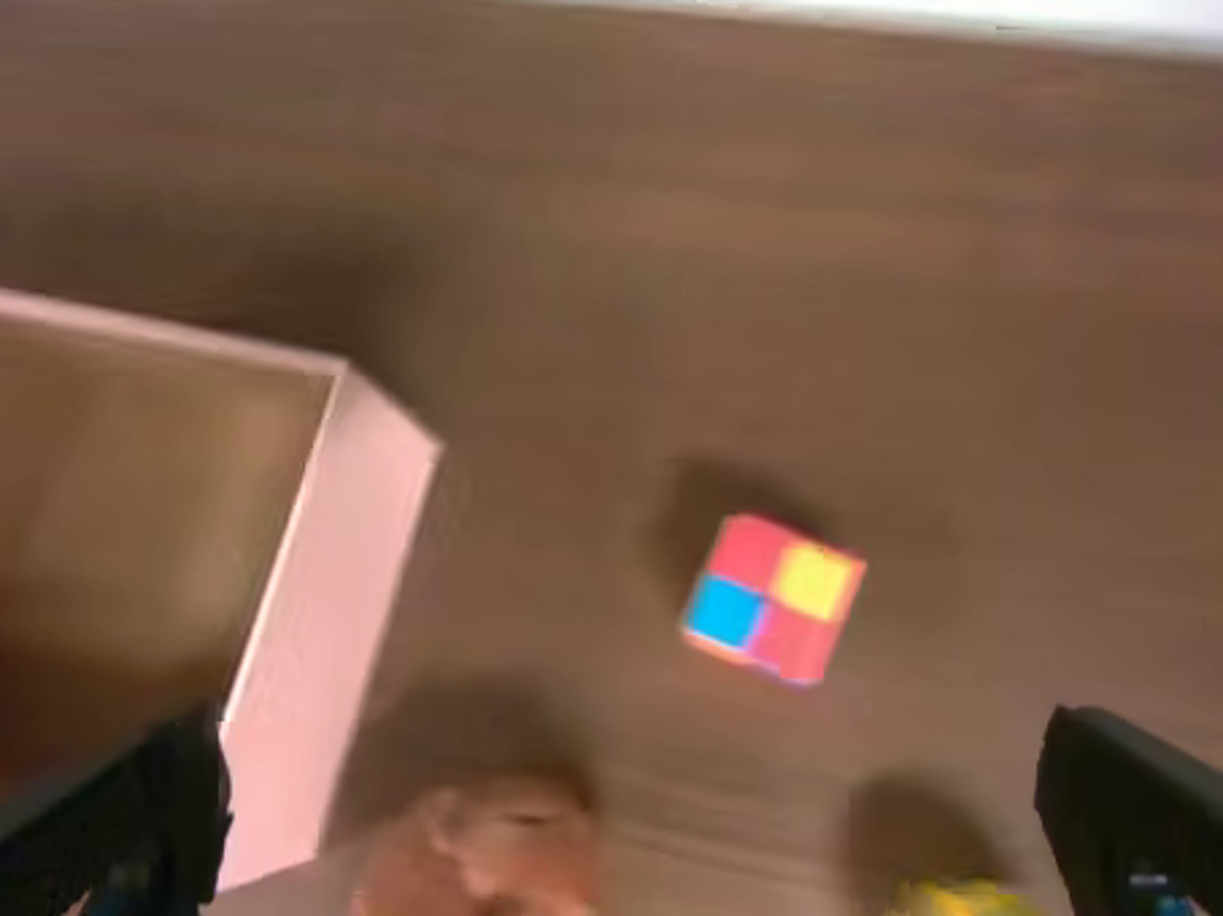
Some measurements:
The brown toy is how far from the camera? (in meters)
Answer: roughly 0.295 m
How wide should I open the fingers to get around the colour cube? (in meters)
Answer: roughly 0.054 m
